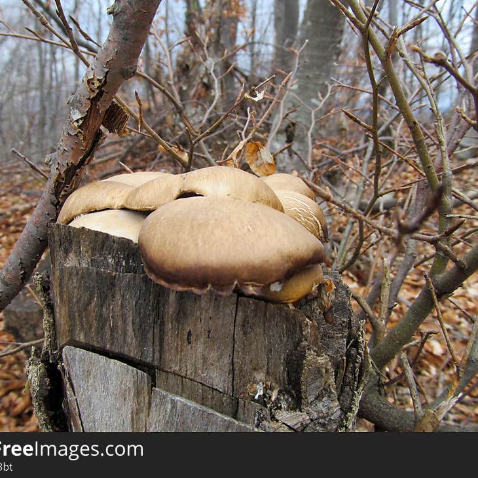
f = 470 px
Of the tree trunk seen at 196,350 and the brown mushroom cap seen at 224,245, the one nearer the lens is the brown mushroom cap.
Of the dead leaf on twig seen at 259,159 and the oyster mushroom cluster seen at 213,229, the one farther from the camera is the dead leaf on twig.
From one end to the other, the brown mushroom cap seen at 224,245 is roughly 10 cm.
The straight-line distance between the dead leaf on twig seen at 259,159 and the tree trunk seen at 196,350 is 18 cm.
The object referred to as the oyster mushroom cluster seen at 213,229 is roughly 15 cm long.
